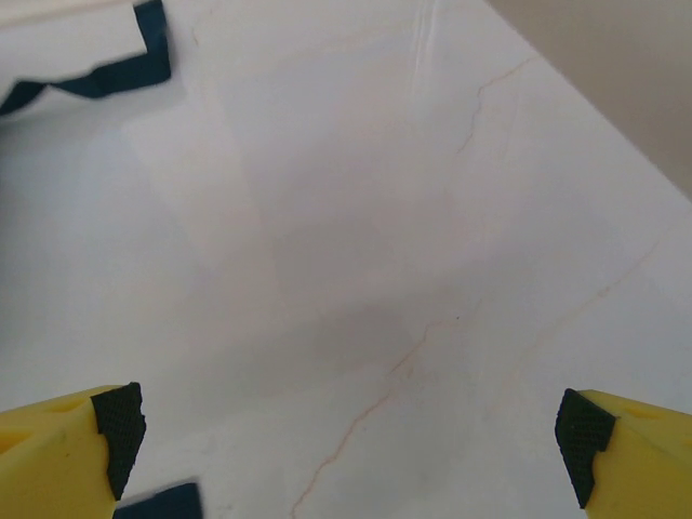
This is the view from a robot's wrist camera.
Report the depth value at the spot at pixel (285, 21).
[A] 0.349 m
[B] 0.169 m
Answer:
A
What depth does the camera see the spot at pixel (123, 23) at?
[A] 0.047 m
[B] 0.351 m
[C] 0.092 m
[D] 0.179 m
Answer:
B
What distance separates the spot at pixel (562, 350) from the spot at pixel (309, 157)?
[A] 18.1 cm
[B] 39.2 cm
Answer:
A
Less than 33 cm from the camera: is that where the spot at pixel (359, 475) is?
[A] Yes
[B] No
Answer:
A
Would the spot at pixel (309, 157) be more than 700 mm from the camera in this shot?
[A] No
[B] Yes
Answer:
A
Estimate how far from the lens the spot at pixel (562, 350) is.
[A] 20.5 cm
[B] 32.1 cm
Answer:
A
